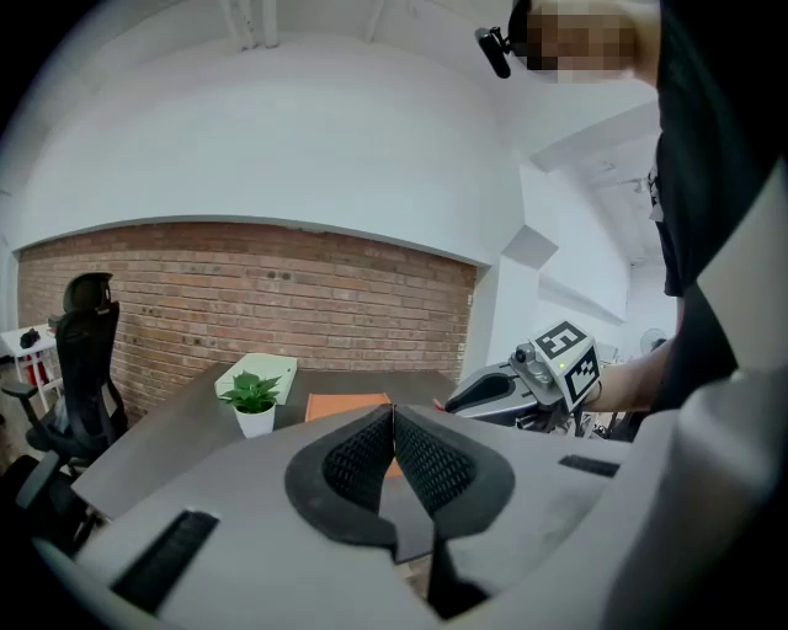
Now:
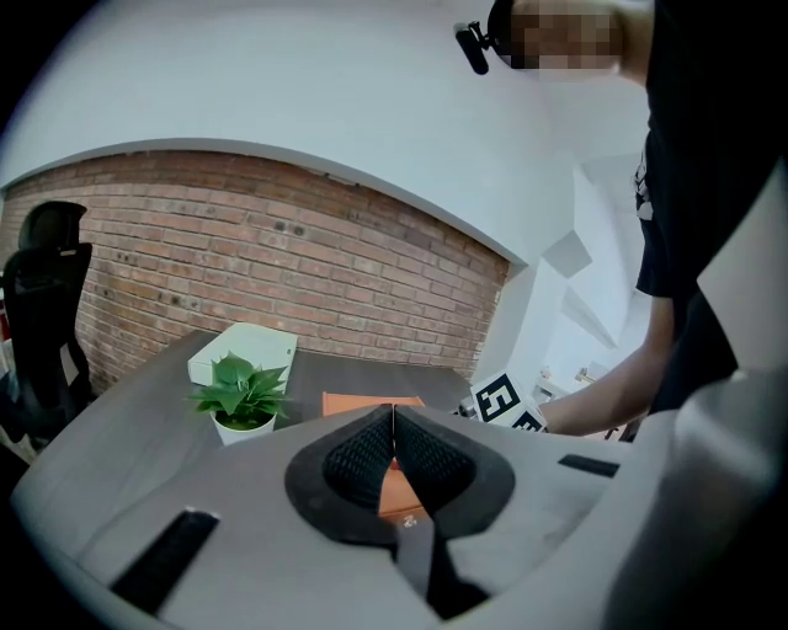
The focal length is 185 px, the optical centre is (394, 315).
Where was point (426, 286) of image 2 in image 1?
[398, 302]
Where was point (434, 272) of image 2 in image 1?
[403, 289]
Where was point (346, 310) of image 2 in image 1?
[333, 333]
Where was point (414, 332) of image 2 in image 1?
[394, 343]
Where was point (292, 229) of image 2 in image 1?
[281, 275]
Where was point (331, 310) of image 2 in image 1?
[321, 334]
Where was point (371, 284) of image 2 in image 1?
[350, 309]
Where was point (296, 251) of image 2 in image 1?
[286, 292]
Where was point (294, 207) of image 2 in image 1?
[280, 258]
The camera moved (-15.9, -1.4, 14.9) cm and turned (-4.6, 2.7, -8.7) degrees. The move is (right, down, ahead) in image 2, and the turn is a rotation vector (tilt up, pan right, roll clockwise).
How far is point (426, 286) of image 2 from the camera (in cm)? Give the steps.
Match in image 1: (398, 302)
Lens distortion: small
Corrected for the turn = (398, 302) rotated by (4.6, -2.7, 8.7) degrees = (392, 287)
Shift in x = 392 - 426 = -34 px
Pixels from centre = 392 - 394 = -2 px
Depth = (focal length · move right - pixels from centre · move ahead) / shift = (185 · (-15.9) - (-2) · 14.9) / (-34) = (-2941.5 - (-29.8)) / (-34) = -2911.7 / (-34) = 85.6 cm
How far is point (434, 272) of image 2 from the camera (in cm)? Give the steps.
Match in image 1: (403, 289)
Lens distortion: small
Corrected for the turn = (403, 289) rotated by (4.6, -2.7, 8.7) degrees = (399, 275)
Shift in x = 399 - 434 = -35 px
Pixels from centre = 399 - 394 = 5 px
Depth = (focal length · move right - pixels from centre · move ahead) / shift = (185 · (-15.9) - 5 · 14.9) / (-35) = (-2941.5 - 74.5) / (-35) = -3016 / (-35) = 86.2 cm
